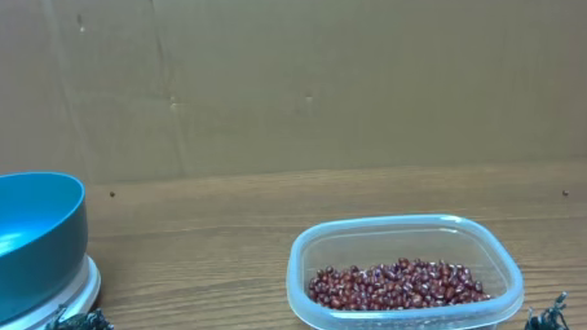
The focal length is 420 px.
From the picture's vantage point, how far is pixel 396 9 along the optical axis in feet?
1.77

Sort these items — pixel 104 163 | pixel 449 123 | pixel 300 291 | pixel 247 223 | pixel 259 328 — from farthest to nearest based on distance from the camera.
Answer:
1. pixel 104 163
2. pixel 449 123
3. pixel 247 223
4. pixel 259 328
5. pixel 300 291

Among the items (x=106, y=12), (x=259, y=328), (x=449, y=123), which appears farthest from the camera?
(x=449, y=123)

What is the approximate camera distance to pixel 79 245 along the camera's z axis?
1.162ft

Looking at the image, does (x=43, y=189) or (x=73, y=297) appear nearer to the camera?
(x=73, y=297)

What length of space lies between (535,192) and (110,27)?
1.928 ft

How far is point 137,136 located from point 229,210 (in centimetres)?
19.5

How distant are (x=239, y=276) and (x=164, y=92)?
30.5cm

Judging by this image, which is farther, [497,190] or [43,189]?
[497,190]

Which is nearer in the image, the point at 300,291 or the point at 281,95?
the point at 300,291

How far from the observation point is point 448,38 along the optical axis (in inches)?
21.65

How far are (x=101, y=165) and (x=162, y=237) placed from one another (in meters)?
0.22

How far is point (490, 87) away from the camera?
1.882 feet

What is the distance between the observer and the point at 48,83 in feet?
1.96

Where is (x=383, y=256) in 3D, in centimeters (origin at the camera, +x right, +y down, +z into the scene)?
(7.7, 7.8, 35.1)

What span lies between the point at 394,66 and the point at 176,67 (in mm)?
295

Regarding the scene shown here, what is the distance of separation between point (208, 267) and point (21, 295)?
16.3 centimetres

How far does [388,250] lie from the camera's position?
1.146 feet

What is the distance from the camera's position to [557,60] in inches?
21.86

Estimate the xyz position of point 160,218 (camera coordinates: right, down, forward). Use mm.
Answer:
(-165, 67, 535)

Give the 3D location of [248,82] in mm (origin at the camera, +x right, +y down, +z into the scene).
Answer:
(-60, -113, 586)

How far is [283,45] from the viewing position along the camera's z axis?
0.56 metres

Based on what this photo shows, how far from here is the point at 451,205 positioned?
507mm
